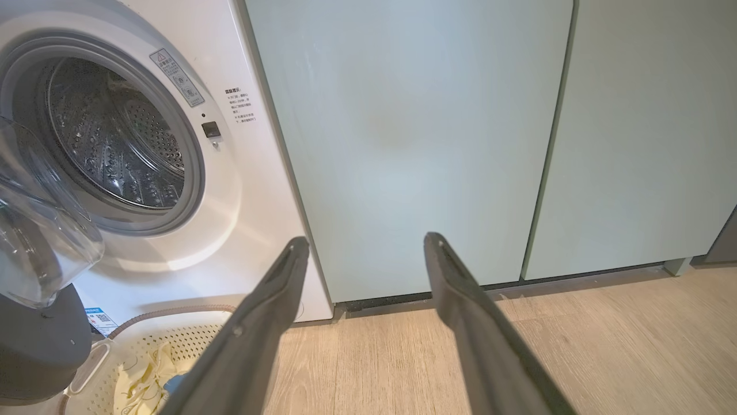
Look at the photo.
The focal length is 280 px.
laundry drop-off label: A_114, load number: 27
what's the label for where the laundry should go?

the laundry should go to A_114.

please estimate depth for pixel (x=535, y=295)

66.8 centimetres

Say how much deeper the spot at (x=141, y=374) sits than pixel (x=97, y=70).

11.0 centimetres

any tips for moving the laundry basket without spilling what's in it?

grip it firmly by the handle or rim and keep it level as you lift.

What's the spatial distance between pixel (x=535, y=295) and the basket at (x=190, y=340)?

78.8 centimetres

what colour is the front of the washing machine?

mostly white

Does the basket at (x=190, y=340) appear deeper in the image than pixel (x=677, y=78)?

Yep

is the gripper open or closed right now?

it's open, with a clear gap between the two fingers.

